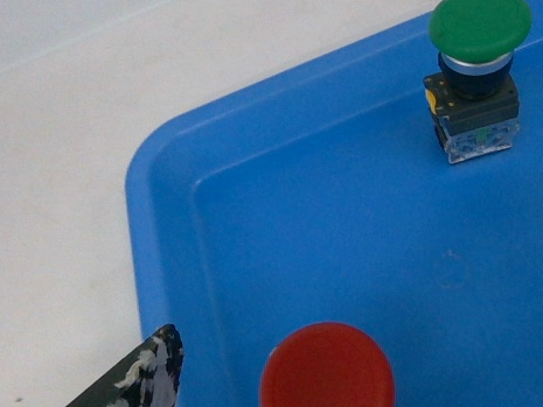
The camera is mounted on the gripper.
Switching this landscape shot to portrait by rotating it 90 degrees to the right, is the red button near column 328, row 384 above or below the green-capped button near column 481, row 22? -> Above
To approach the green-capped button near column 481, row 22, should a gripper at the image's centre head right or left in the picture? -> Right
